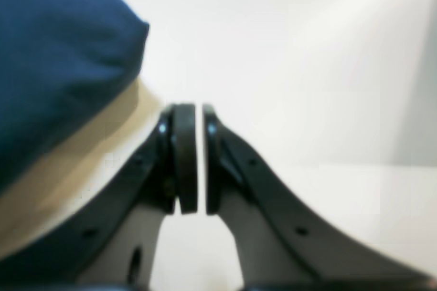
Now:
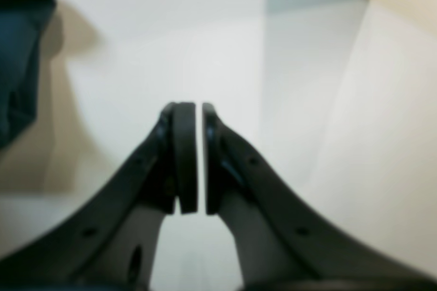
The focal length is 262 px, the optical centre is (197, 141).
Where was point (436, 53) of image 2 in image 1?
out of view
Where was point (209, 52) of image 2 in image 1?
[323, 196]
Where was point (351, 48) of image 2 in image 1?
out of view
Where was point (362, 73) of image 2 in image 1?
out of view
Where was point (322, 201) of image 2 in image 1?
out of view
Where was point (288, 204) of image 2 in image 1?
on the gripper
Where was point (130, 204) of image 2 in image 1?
on the gripper
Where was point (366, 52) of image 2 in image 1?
out of view
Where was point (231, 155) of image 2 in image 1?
on the gripper
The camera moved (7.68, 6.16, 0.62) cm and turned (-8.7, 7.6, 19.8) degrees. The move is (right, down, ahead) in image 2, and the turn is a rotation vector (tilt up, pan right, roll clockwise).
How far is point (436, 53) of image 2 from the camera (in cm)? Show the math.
Same point in image 1: out of view, so can't triangulate
Depth ~ 36.8 cm
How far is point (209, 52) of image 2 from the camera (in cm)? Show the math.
Same point in image 1: (323, 196)
Lens distortion: small
Without the rotation = (323, 196) rotated by (8.7, -7.6, -19.8) degrees = (286, 117)
Parallax in x = 286 - 209 = 77 px
Pixels from centre = 286 - 197 = 89 px
Depth = (focal length * move right - pixels from centre * move ahead) / parallax = (262 * 7.68 - 89 * 0.62) / 77 = (2012.16 - 55.18) / 77 = 1956.98 / 77 = 25.4 cm
